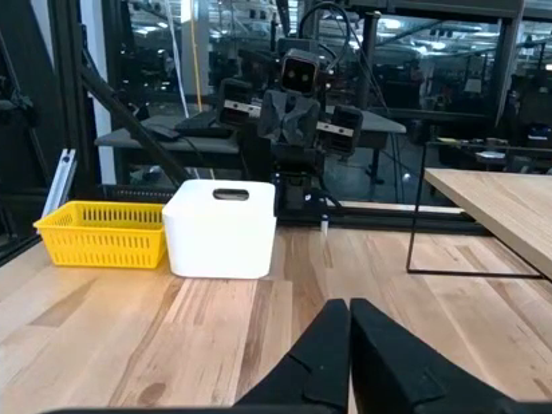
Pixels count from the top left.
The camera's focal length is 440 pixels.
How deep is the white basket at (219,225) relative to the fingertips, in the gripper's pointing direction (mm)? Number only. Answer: 390
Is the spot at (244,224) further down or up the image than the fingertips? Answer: up
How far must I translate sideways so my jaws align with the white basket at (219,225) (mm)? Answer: 118 to the left
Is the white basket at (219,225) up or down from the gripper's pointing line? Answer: down
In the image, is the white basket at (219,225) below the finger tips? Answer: no
